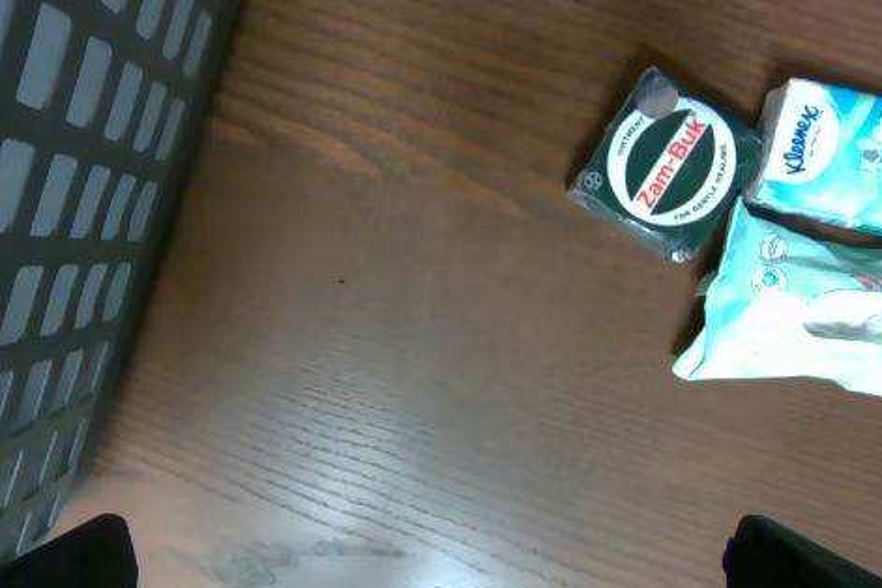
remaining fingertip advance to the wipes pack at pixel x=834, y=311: 16.7 centimeters
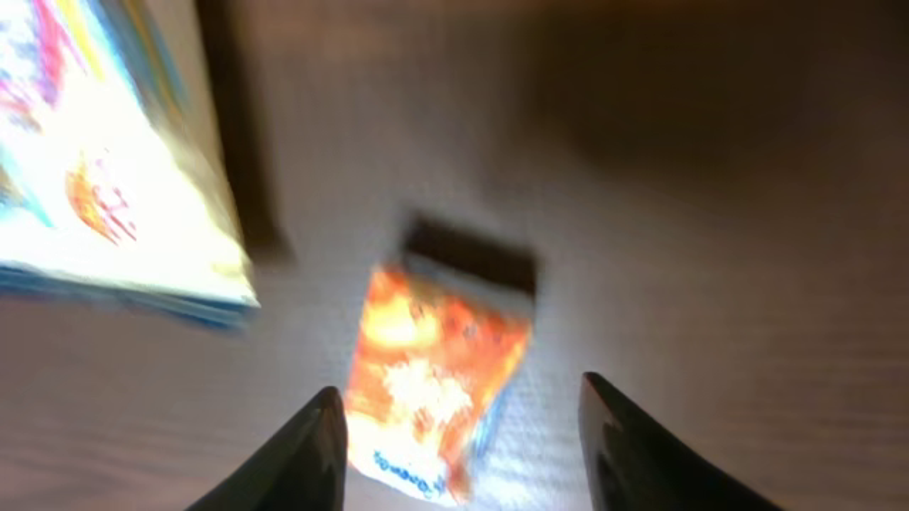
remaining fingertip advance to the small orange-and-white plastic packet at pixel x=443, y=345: 4.3 centimeters
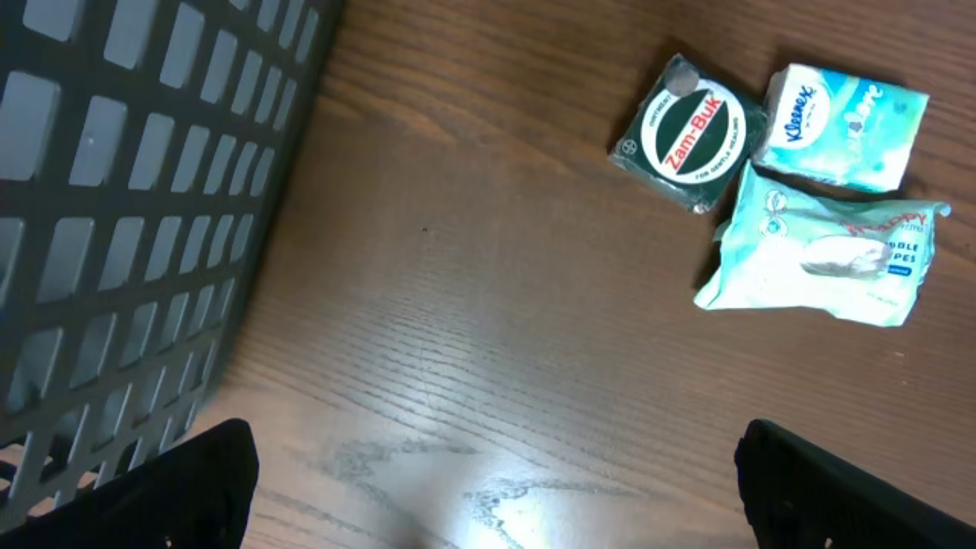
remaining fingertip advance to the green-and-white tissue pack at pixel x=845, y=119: 19.7 centimeters
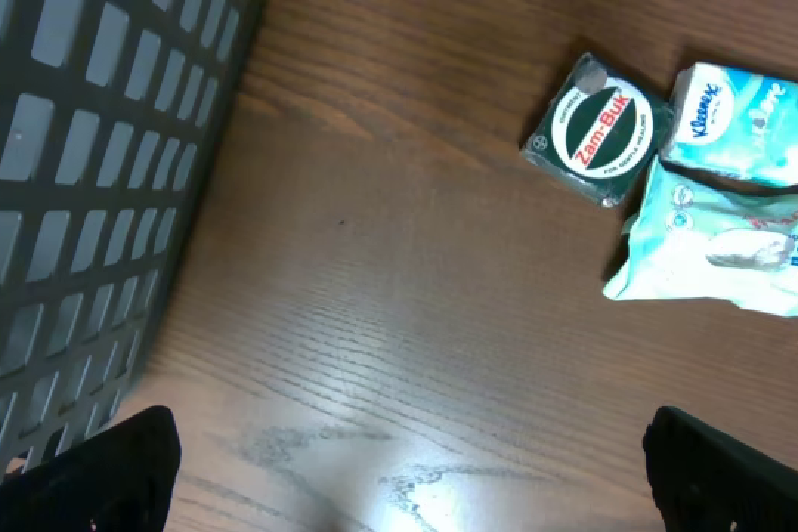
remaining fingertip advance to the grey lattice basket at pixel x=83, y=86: 9.4 centimeters
